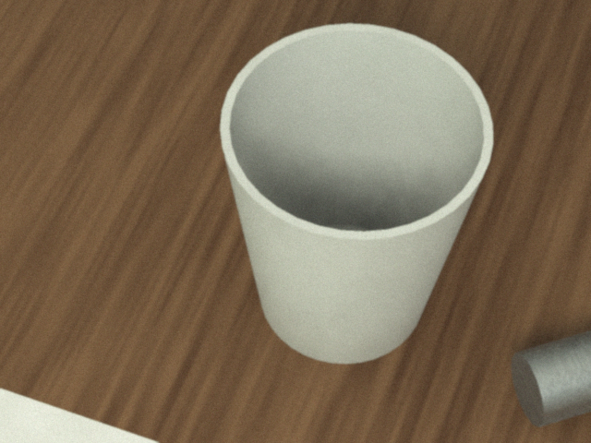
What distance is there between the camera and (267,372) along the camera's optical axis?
565 millimetres

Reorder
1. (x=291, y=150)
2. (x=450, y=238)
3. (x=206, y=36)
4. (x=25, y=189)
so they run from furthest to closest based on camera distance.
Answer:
(x=206, y=36)
(x=25, y=189)
(x=291, y=150)
(x=450, y=238)

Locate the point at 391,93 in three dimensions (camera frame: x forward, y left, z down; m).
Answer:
(0.543, -0.033, -0.044)

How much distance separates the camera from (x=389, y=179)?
0.572 m

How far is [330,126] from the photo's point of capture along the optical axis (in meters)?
0.558

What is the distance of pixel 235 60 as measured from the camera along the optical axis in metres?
0.647

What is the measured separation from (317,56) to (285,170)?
0.050 meters

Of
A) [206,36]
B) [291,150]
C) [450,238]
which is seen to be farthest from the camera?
[206,36]

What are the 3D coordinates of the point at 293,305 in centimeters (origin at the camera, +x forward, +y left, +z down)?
(53.5, 0.1, 2.8)

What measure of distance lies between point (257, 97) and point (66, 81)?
0.462ft

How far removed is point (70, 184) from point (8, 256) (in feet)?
0.130

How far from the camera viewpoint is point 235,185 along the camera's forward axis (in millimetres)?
498

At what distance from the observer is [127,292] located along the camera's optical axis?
1.912 ft

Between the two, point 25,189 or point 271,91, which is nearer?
point 271,91

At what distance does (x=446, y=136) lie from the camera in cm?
53.5

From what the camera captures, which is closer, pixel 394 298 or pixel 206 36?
pixel 394 298

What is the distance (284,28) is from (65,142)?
0.106 m

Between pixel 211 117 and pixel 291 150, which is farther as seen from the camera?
pixel 211 117

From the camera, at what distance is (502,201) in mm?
610

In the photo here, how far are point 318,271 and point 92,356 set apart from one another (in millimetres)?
108

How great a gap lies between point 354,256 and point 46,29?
22.5cm

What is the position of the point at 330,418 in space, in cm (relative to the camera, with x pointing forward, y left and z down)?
(55.5, -1.2, 7.0)

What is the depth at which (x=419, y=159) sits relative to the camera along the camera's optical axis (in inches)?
21.85
